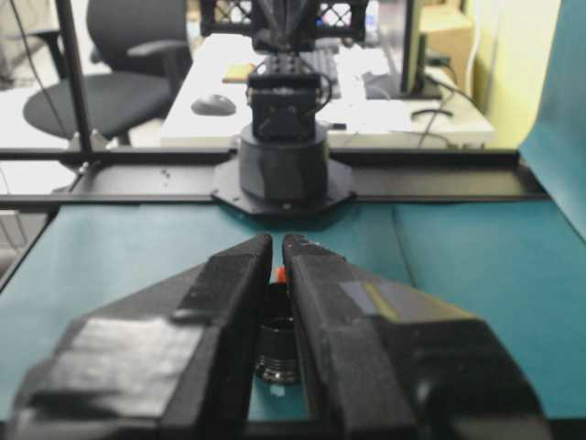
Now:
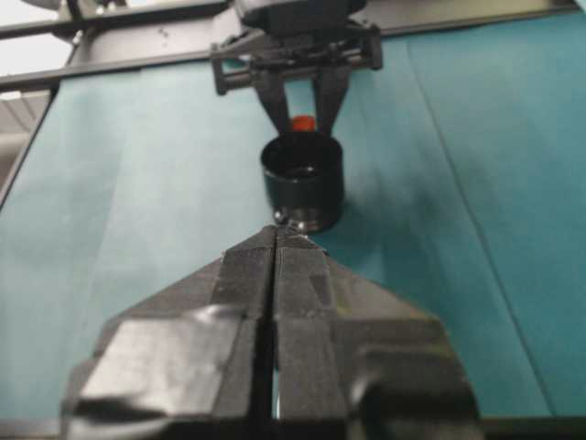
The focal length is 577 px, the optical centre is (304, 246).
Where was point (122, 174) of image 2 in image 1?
[107, 302]
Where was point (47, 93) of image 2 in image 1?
[44, 215]
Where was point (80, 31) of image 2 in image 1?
[86, 162]
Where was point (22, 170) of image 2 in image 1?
[8, 287]
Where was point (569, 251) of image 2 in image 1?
hidden
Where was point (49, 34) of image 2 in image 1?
[56, 161]
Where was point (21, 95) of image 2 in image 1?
[16, 213]
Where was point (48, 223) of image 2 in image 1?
[26, 342]
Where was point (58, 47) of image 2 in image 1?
[63, 174]
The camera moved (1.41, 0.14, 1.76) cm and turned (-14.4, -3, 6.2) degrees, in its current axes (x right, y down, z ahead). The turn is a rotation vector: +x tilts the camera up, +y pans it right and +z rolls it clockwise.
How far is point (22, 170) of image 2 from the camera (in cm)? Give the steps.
Match in image 1: (8, 287)
Lens distortion: small
Without the rotation = (8, 287) rotated by (14.4, 3, -6.2) degrees = (42, 172)
Parallax in x = 42 - 22 = 20 px
Pixels from centre = 42 - 304 = -262 px
Depth = (focal length * move right - pixels from centre * move ahead) / parallax = (577 * 1.41 - (-262) * 1.76) / 20 = (813.57 - (-461.12)) / 20 = 1274.69 / 20 = 63.7 cm
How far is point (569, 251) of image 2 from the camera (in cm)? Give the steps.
Match in image 1: hidden, so can't triangulate
Depth: about 46.9 cm
